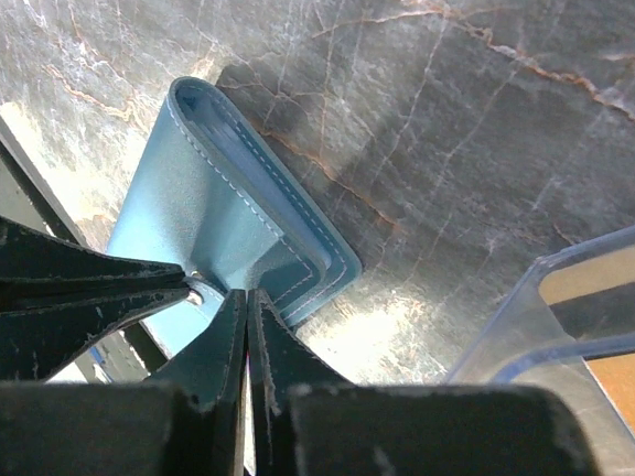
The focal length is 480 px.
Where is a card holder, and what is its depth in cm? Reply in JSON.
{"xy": [221, 216], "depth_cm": 14.3}
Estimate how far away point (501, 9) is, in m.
0.088
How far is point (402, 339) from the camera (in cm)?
13.8
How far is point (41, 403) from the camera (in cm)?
3.3
